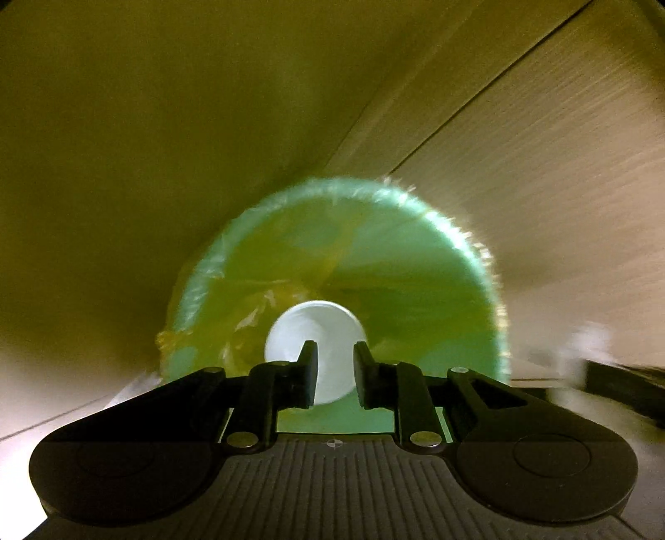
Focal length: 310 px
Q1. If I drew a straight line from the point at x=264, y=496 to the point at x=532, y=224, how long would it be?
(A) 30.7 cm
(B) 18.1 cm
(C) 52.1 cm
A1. (A) 30.7 cm

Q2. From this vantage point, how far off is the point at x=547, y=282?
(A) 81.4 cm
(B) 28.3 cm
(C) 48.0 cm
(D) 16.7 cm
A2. (B) 28.3 cm

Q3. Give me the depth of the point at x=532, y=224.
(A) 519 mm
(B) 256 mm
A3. (B) 256 mm

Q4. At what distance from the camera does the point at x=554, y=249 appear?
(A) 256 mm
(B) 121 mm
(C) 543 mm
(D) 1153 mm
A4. (A) 256 mm

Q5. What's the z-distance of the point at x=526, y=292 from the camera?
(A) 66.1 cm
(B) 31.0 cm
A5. (B) 31.0 cm

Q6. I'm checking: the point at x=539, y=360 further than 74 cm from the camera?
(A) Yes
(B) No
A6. (B) No

